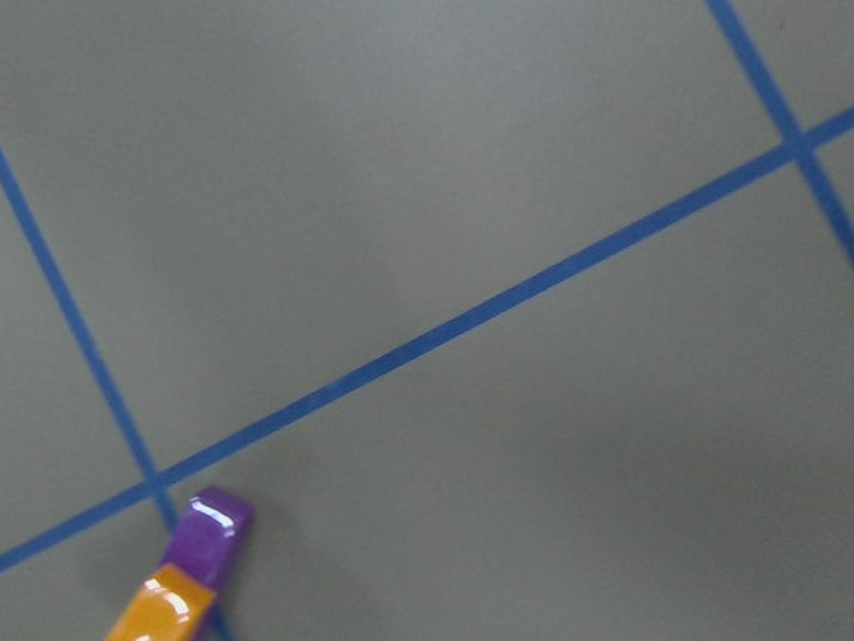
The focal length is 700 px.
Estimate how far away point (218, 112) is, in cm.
40.3
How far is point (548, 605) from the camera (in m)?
0.372
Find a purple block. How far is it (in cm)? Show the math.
Pixel: (208, 534)
Endpoints: (179, 521), (236, 549)
Apparent size = sqrt((236 - 179)^2 + (549 - 521)^2) = 64 px
Actual size: about 3.5 cm
Depth = focal length * actual size / apparent size = 700 * 3.5 / 64 = 38.3 cm
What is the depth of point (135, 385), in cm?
41.2
